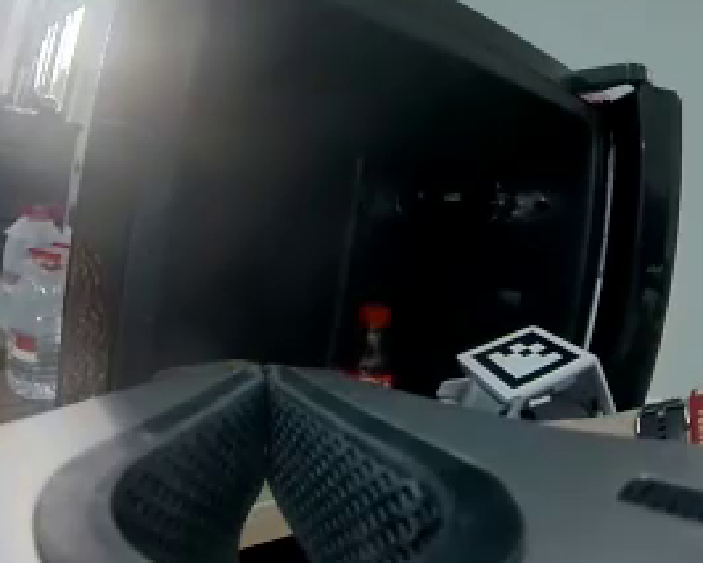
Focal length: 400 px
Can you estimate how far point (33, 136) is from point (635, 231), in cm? 257.2 cm
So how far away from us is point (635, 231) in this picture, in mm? 348 mm
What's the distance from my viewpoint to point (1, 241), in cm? 173.6 cm
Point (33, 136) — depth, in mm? 1703 mm
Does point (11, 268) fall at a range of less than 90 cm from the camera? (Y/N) N
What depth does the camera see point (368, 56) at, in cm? 23.2 cm
